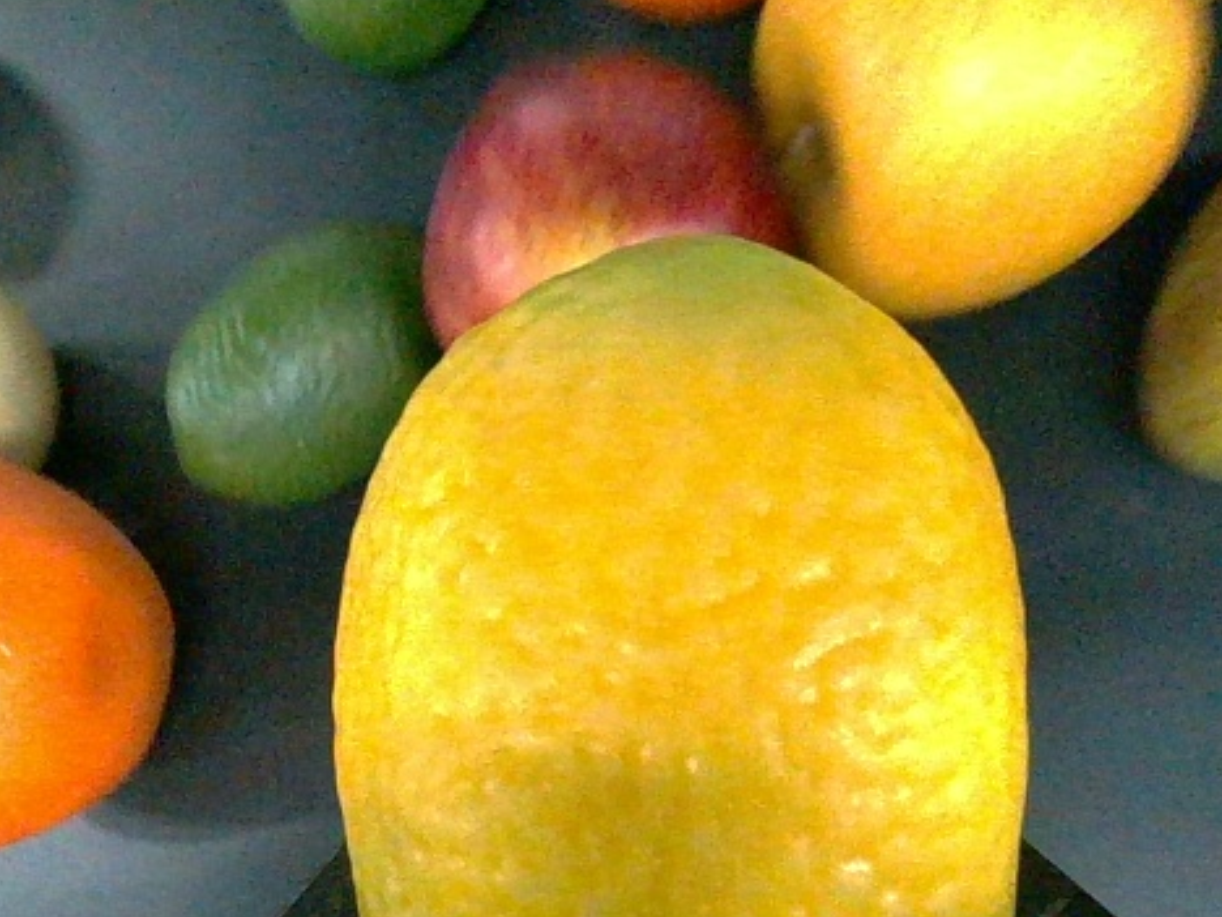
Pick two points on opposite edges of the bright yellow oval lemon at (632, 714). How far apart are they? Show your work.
Actual size ≈ 4.9 cm
Opposite edges: (335, 714), (1024, 714)
Size in the image = 1024 − 335 = 689 px
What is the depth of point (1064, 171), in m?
0.195
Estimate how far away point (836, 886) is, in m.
0.064
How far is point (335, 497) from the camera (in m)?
0.282
